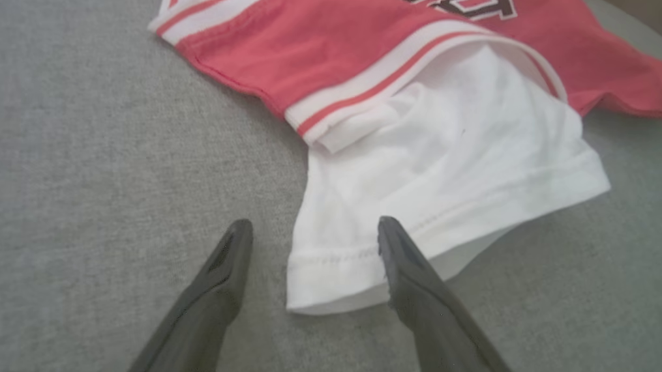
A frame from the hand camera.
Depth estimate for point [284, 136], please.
approximately 131mm

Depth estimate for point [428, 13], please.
approximately 145mm

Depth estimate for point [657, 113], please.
approximately 192mm

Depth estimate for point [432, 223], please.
approximately 107mm

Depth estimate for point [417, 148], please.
approximately 124mm

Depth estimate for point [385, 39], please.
approximately 141mm

